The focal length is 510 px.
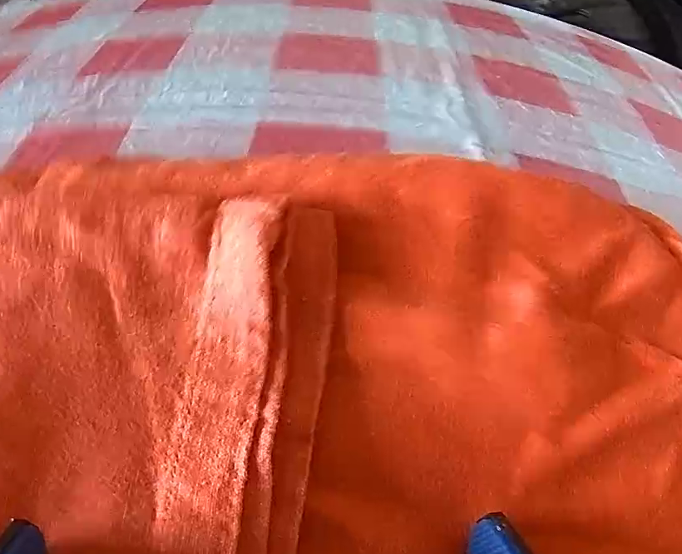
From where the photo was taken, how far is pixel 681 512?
0.360 ft

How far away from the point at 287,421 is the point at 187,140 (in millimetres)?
140

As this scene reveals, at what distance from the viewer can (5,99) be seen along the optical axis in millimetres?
241

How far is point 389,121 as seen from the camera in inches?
9.01

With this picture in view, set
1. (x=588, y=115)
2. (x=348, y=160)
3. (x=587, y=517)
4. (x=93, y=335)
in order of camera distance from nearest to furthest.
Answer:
(x=587, y=517) → (x=93, y=335) → (x=348, y=160) → (x=588, y=115)

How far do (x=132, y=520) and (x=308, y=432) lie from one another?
0.05 metres

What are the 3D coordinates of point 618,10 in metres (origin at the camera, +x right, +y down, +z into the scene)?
(0.371, -0.366, 0.536)

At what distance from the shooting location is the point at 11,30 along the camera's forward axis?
32.4 centimetres

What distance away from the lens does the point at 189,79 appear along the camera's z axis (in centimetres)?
24.7

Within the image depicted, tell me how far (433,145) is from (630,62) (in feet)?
0.94

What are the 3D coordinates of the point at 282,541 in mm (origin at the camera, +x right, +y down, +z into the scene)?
(-12, 58, 102)

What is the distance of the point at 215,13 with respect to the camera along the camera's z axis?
0.32 meters

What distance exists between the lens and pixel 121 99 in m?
0.23

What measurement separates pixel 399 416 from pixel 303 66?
20.3 centimetres

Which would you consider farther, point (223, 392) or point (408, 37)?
point (408, 37)

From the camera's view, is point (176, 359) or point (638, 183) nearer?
point (176, 359)

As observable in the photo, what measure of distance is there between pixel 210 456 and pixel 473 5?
1.334 ft

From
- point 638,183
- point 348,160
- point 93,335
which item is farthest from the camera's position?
point 638,183

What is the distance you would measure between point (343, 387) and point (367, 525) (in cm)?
3.5

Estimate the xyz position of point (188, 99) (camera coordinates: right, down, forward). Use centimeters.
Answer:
(-7.0, -8.9, 23.3)

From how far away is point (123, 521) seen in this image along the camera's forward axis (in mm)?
100

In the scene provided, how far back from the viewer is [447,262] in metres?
0.15

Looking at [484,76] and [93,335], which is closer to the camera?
[93,335]
